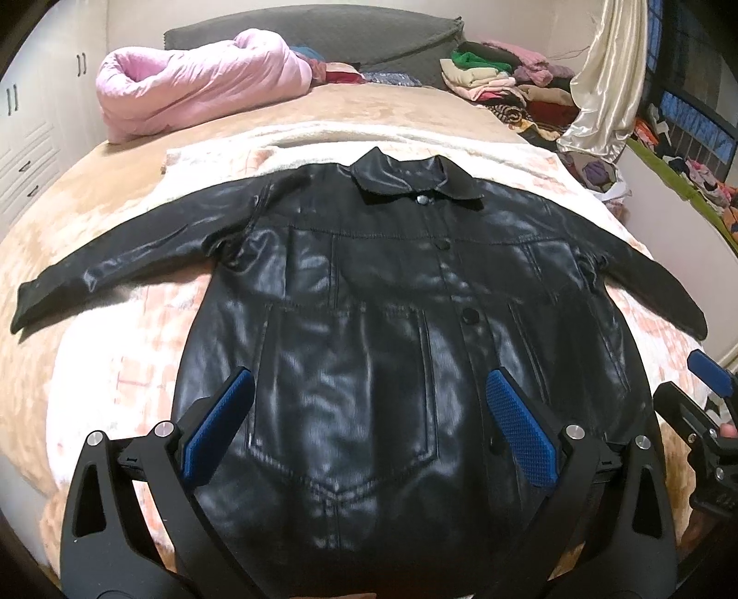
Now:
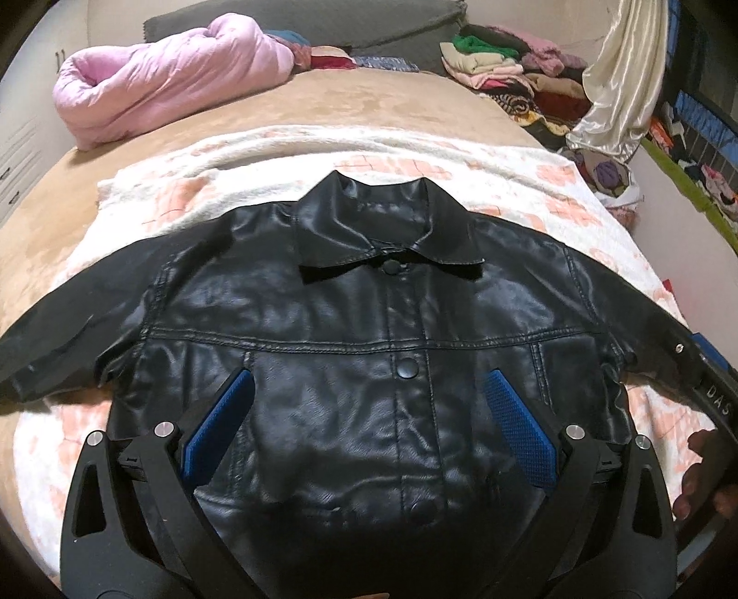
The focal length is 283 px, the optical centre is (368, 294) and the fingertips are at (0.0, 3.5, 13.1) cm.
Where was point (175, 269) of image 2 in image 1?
[273, 190]
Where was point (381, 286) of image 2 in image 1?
[418, 208]
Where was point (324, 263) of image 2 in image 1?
[380, 192]
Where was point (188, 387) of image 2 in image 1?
[291, 256]
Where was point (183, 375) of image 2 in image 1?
[287, 247]
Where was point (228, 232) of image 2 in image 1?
[307, 175]
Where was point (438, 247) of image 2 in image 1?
[452, 190]
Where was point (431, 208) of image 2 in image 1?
[445, 171]
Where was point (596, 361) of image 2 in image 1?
[572, 258]
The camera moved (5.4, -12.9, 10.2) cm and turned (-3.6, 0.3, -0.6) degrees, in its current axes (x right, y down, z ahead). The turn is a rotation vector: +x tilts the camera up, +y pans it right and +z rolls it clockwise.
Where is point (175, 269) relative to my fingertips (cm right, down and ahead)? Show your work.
Same point in image 1: (273, 190)
Lens distortion: too large to triangulate
Estimated depth ~ 21.2 cm
Right of the camera ~ -17.4 cm
Down from the camera ~ -2.3 cm
Offset = (right, down, depth) - fingertips = (-17.4, -2.3, 21.2) - (0.0, 3.5, 13.1) = (-17.4, -5.8, 8.1) cm
Would the fingertips close on that exact spot? no
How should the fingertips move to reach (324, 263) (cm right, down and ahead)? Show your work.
Same point in image 1: (380, 192)
Lens distortion: too large to triangulate
Estimated depth ~ 24.6 cm
Right of the camera = (x - centre x) * depth / focal length = (324 - 368) * 24.6 / 283 = -3.8 cm
Down from the camera = (y - centre y) * depth / focal length = (263 - 294) * 24.6 / 283 = -2.7 cm
Offset = (right, down, depth) - fingertips = (-3.8, -2.7, 24.6) - (0.0, 3.5, 13.1) = (-3.8, -6.2, 11.5) cm
Would the fingertips close on that exact spot? no
